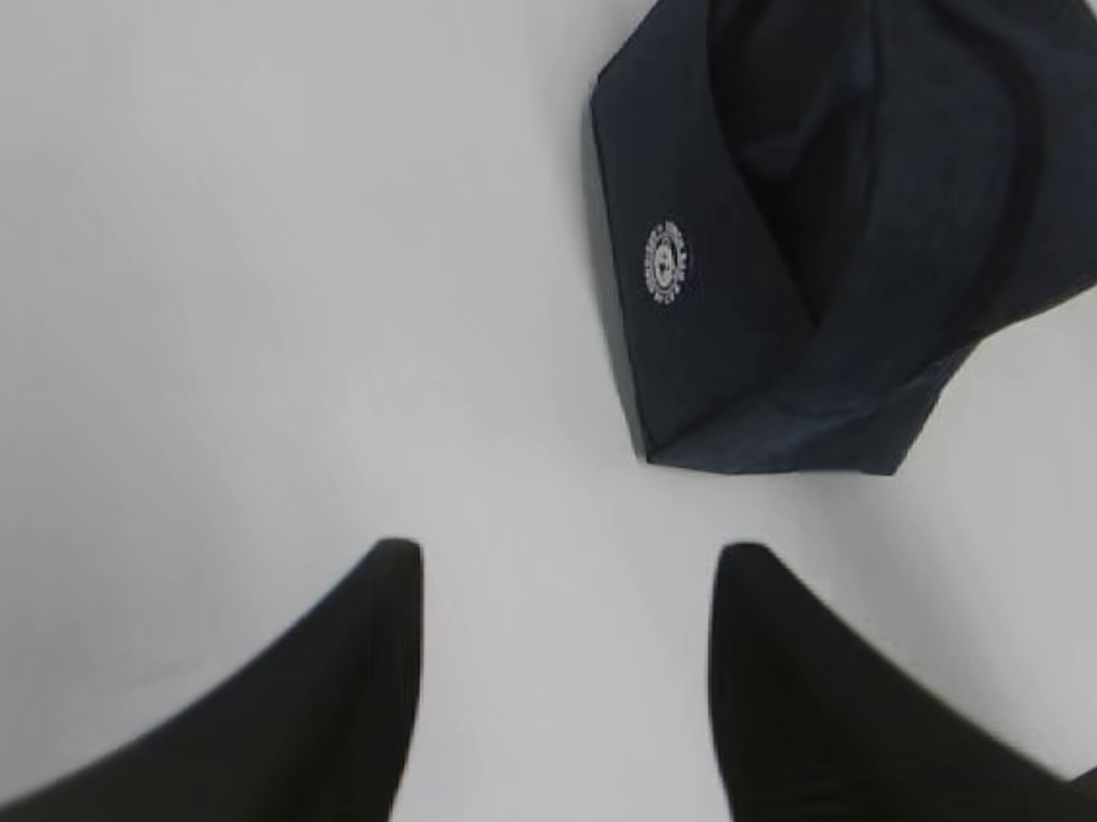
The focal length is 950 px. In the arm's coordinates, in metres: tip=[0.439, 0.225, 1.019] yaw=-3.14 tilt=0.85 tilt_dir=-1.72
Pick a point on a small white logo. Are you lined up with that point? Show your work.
Small white logo: at (666, 262)
Where the gripper would land if it went straight down: (443, 741)
Gap right in the picture ~ 0.074 m
Gap up in the picture ~ 0.175 m
Picture right, in the arm's axes = (cos(yaw), sin(yaw)) = (cos(-3.14), sin(-3.14)) = (-1.000, -0.002)
Picture up, in the arm's axes = (-sin(yaw), cos(yaw)) = (0.002, -1.000)
Move = gap right * picture right + gap up * picture up = 0.074 * (-1.000, -0.002) + 0.175 * (0.002, -1.000) = (-0.074, -0.175) m
New position = tip + move = (0.439, 0.225) + (-0.074, -0.175) = (0.365, 0.050) m
Length of the move = sqrt((-0.074)**2 + (-0.175)**2) = 0.190 m
Lined up (within 0.02 m)? 0.190 >= 0.02, so no
